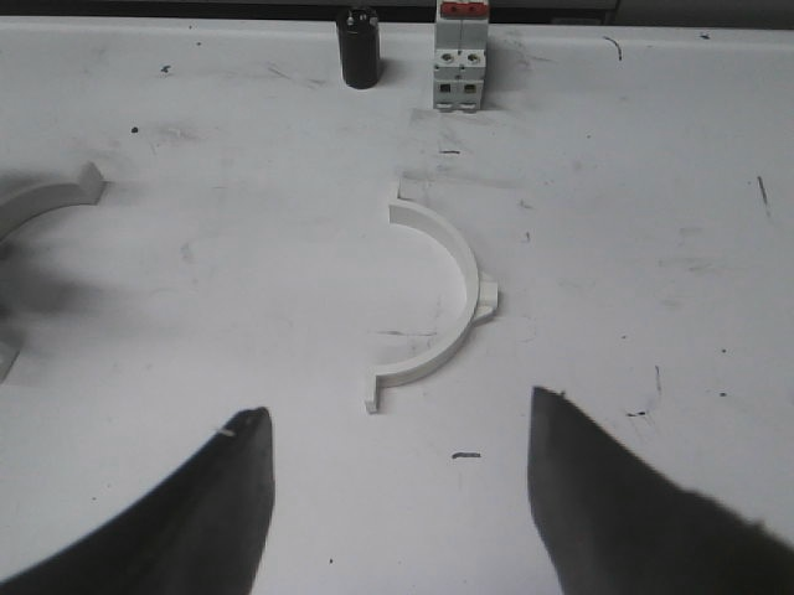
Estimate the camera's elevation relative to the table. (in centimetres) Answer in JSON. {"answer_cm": 33.8}
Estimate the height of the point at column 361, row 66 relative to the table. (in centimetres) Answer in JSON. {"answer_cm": 2.1}
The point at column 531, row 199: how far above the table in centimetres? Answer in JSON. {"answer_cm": 0.0}
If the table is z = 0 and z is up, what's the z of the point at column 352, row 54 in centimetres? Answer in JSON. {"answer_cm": 3.1}
